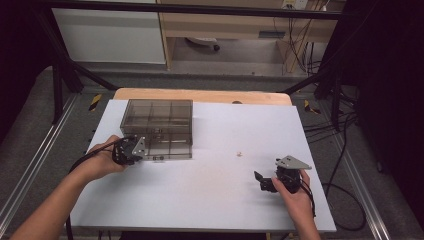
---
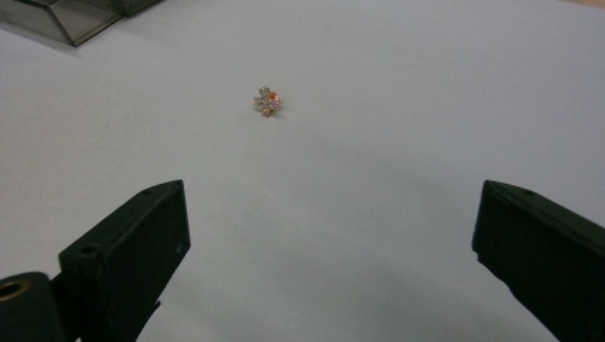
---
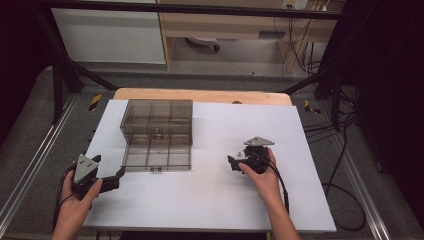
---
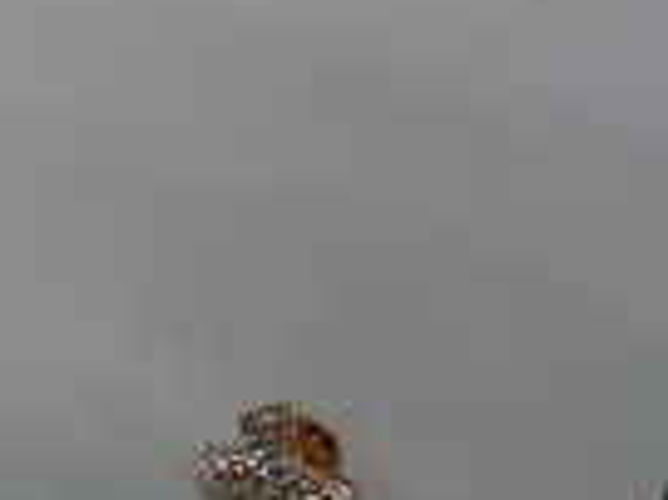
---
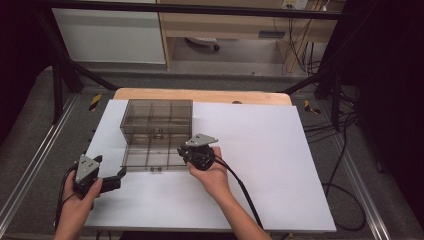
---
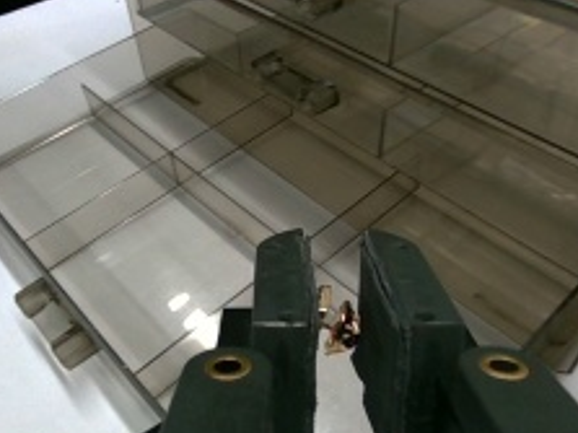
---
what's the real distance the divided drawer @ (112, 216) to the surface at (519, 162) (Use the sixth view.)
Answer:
It comes to 154 mm.
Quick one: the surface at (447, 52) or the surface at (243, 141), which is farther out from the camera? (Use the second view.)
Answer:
Farther: the surface at (447, 52)
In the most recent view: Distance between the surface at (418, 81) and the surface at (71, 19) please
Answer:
approx 272 mm
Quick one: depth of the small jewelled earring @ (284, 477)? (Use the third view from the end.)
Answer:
That's 124 mm.
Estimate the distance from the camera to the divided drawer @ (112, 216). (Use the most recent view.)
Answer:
226 mm from the camera.
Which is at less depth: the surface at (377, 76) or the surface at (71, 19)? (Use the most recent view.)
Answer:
The closer one is the surface at (377, 76).
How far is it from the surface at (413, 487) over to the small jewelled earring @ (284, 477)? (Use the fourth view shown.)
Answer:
About 18 mm, straight-line.
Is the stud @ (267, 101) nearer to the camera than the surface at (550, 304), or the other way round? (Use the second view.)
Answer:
The surface at (550, 304).
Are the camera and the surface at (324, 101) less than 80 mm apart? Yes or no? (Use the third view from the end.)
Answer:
no
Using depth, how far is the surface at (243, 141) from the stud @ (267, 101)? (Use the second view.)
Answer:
Around 29 mm.
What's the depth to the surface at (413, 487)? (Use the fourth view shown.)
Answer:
Around 134 mm.
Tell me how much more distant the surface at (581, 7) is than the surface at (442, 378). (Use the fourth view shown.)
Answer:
It's 42 mm farther away.
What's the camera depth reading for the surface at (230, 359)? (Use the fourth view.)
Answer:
The depth is 140 mm.
